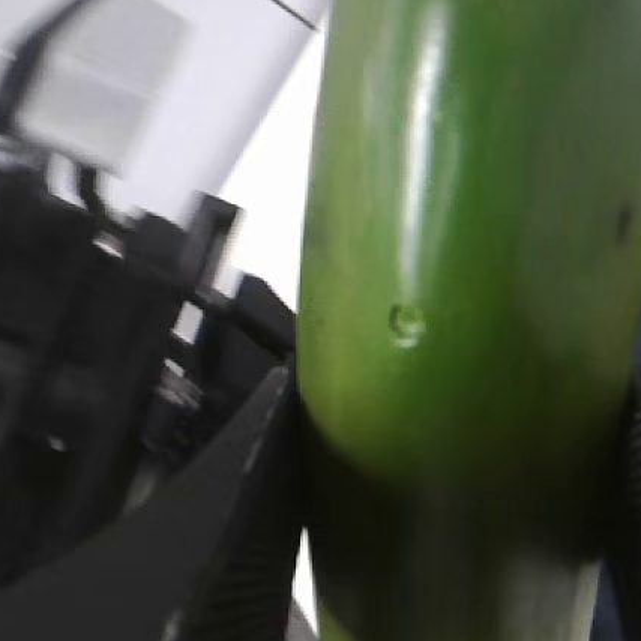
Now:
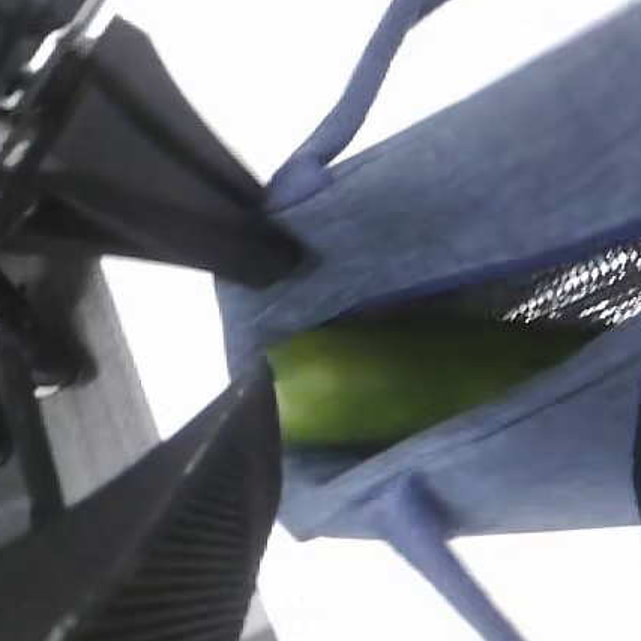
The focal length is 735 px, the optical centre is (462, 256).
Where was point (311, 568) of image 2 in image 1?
out of view
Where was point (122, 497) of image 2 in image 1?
on the gripper
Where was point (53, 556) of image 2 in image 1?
on the gripper
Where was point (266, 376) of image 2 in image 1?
on the gripper
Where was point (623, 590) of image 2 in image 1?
out of view
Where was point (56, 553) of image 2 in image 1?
on the gripper
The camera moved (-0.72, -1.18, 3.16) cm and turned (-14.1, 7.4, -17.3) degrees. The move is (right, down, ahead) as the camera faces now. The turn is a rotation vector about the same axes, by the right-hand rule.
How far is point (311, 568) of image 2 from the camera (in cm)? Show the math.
Same point in image 1: out of view, so can't triangulate
Depth by eye ≈ 37.4 cm
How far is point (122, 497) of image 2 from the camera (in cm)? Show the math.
Same point in image 1: it moves with the camera, so can't triangulate
Depth by eye ≈ 8.1 cm
